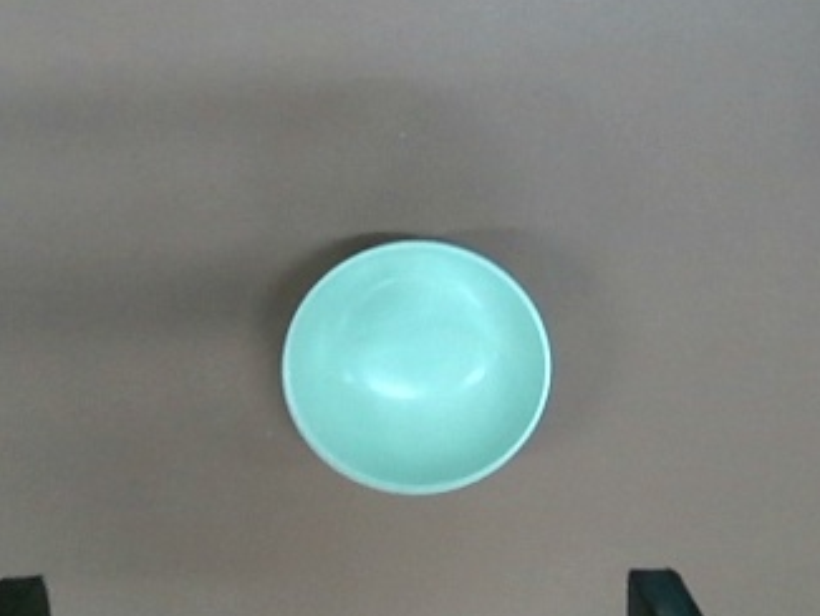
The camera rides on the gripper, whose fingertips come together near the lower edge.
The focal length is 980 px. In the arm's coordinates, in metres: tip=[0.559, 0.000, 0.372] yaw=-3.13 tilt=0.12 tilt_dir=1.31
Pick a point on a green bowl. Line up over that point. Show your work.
Green bowl: at (417, 349)
Going straight down, the gripper lands at: (399, 189)
Gap right in the image ≈ 0.010 m
Gap up in the image ≈ -0.085 m
Image right, in the arm's axes = (cos(yaw), sin(yaw)) = (cos(-3.13), sin(-3.13)) = (-1.000, -0.012)
Image up, in the arm's axes = (-sin(yaw), cos(yaw)) = (0.012, -1.000)
Move = gap right * image right + gap up * image up = 0.010 * (-1.000, -0.012) + (-0.085) * (0.012, -1.000) = (-0.011, 0.085) m
New position = tip + move = (0.559, 0.000) + (-0.011, 0.085) = (0.548, 0.085) m
Distance to move = sqrt((-0.011)^2 + 0.085^2) = 0.086 m
Lined up before the move (within 0.02 m)? 0.086 >= 0.02, so no
